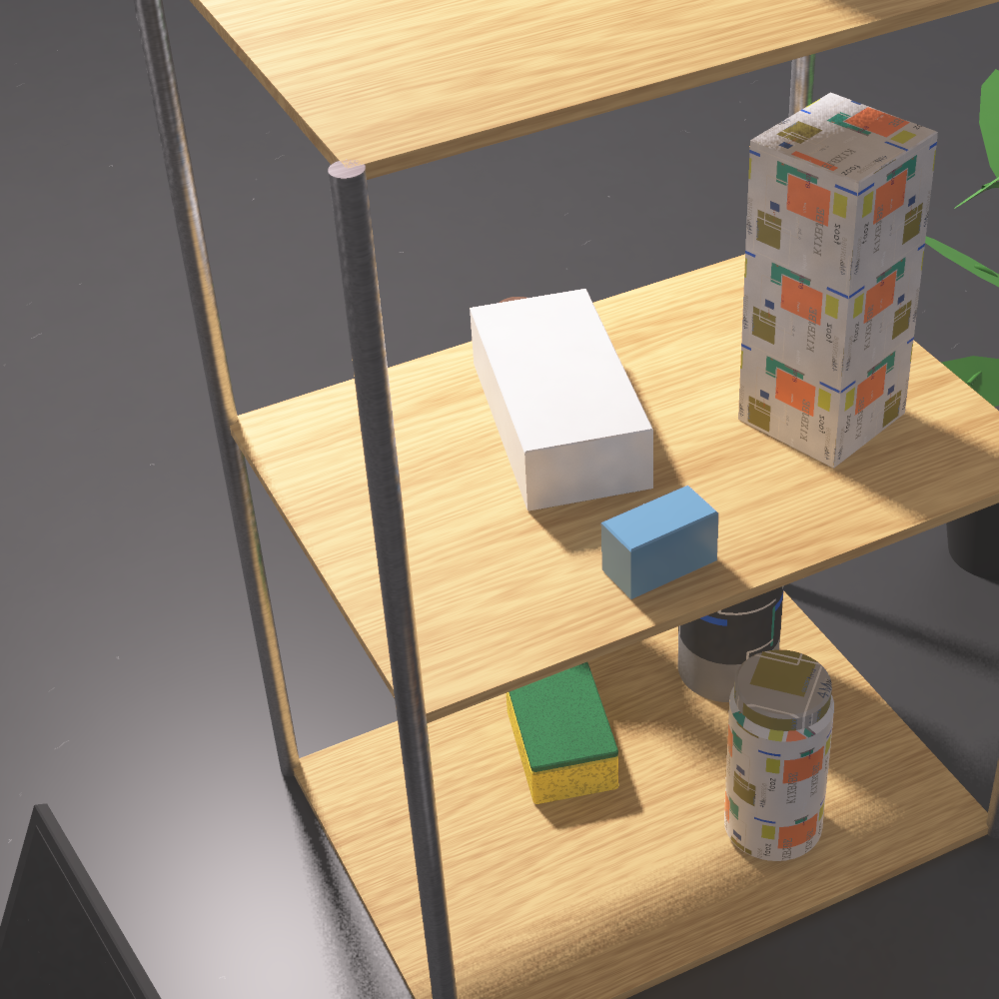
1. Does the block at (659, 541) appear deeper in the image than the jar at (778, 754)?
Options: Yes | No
No
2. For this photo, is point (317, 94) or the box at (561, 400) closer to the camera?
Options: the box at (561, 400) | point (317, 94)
point (317, 94)
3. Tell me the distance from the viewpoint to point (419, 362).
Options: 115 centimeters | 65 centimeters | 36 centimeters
115 centimeters
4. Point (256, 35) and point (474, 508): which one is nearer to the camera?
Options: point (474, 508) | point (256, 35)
point (256, 35)
